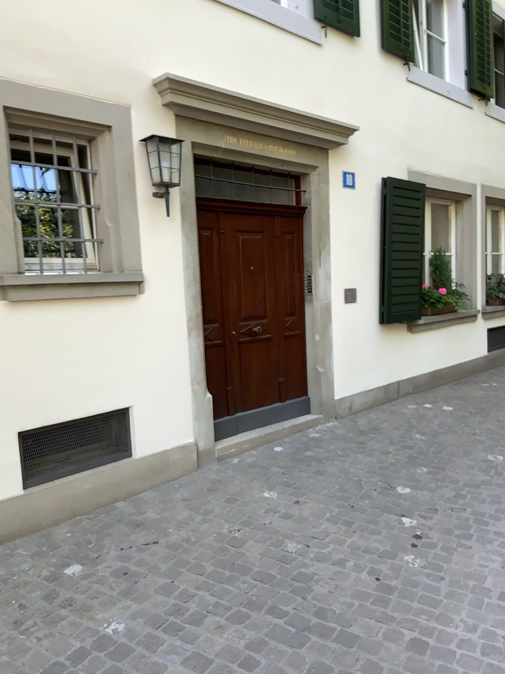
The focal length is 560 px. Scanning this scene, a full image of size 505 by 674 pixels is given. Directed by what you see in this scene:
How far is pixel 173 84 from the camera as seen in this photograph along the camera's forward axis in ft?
12.8

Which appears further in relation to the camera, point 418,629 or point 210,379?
point 210,379

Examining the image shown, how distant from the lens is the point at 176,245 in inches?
162

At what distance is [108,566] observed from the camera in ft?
9.57

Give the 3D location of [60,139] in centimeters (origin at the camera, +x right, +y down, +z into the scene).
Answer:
(-124, -126, 362)

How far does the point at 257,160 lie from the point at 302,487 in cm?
265

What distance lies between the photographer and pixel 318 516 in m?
3.42

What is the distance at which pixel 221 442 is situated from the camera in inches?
182

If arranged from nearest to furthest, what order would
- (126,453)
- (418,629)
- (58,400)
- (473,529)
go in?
(418,629), (473,529), (58,400), (126,453)

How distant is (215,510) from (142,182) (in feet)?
7.35

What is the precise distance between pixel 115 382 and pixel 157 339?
444 mm

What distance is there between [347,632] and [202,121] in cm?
350

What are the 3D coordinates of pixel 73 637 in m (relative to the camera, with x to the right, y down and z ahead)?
(-0.76, 1.27, 2.37)

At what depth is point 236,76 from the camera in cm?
443

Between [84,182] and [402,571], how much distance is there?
10.0 ft

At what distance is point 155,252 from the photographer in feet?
13.1

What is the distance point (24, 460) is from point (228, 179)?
2661mm

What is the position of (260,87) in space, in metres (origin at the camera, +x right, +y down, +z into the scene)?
(0.06, -2.02, 4.58)

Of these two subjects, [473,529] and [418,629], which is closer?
[418,629]

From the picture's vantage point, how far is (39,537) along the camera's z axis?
3.26 meters

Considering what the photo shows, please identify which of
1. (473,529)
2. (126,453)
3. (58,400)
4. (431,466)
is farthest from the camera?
(431,466)

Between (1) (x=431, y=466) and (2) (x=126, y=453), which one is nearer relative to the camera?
(2) (x=126, y=453)

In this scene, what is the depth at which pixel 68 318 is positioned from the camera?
3.52m
